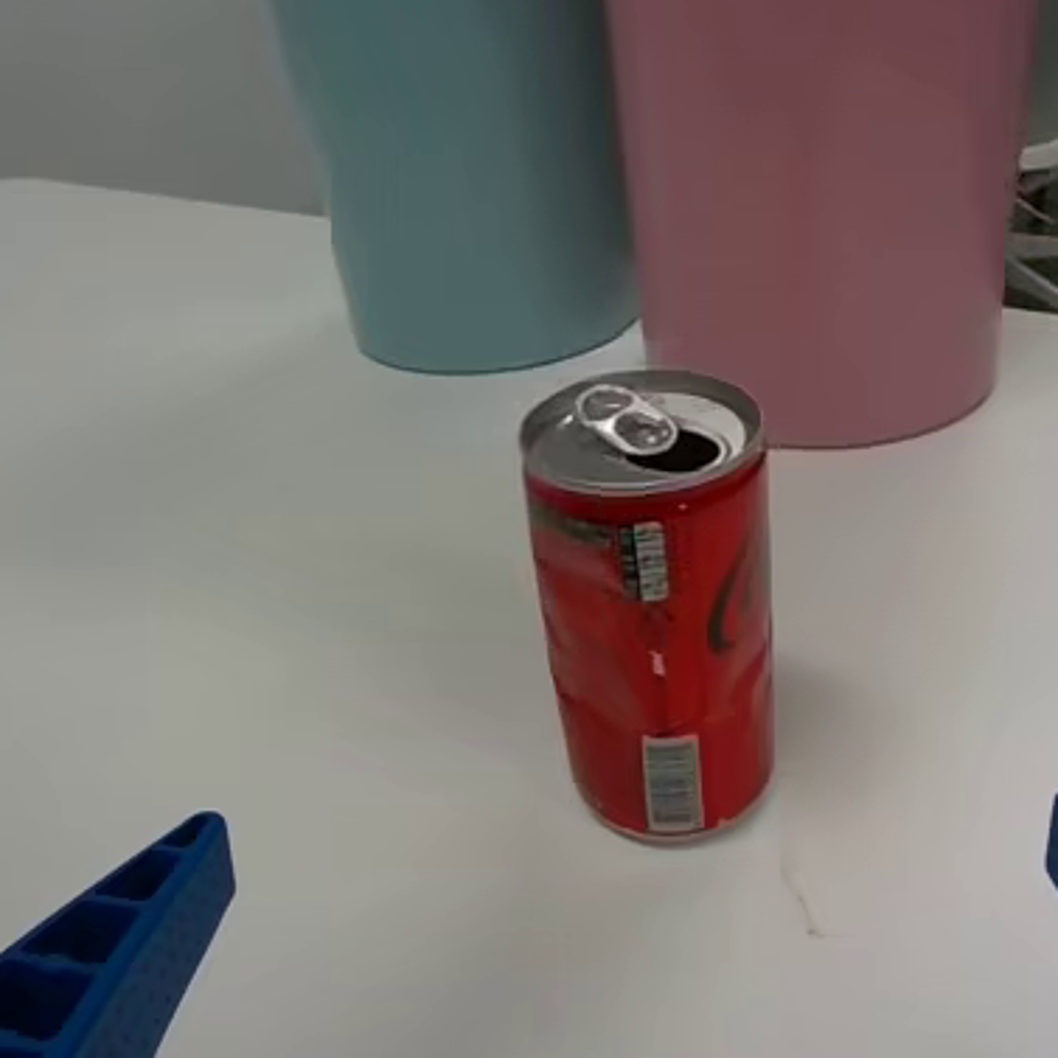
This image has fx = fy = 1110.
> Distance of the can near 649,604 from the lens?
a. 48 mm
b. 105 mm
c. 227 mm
c
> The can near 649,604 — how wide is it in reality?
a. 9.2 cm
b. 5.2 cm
b
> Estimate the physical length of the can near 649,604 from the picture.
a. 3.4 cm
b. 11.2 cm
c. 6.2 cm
b
